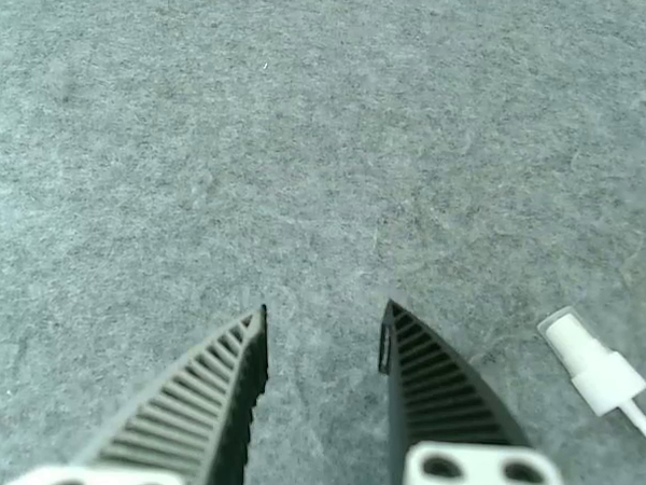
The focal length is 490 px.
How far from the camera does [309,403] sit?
17.6 centimetres

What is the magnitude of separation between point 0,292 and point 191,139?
3.91 inches

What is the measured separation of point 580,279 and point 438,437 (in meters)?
0.145

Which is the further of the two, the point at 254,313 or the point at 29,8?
the point at 29,8

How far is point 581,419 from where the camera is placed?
17.6 centimetres

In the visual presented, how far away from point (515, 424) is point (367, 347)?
102 millimetres

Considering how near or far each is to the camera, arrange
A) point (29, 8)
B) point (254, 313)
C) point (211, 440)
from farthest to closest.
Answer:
1. point (29, 8)
2. point (254, 313)
3. point (211, 440)

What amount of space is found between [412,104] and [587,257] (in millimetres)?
104

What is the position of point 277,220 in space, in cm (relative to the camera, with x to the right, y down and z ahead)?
(-2.0, -0.9, 20.7)

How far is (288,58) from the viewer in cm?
24.6

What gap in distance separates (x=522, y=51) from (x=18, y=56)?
10.02 inches

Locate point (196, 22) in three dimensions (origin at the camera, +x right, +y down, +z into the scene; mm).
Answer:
(-66, -115, 256)

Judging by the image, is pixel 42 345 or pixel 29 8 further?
pixel 29 8

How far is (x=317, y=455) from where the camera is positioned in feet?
0.553

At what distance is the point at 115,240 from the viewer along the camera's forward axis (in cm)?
20.1

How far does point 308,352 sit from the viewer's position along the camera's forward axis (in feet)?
0.602

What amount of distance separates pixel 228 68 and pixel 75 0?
0.317ft

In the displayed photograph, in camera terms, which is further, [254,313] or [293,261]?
[293,261]

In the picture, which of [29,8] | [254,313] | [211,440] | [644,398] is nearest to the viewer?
[211,440]

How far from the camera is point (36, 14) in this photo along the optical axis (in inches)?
10.07

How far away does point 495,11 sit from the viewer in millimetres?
264

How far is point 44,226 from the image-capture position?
8.02 inches

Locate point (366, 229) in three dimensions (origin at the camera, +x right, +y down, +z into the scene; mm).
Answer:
(19, -6, 206)
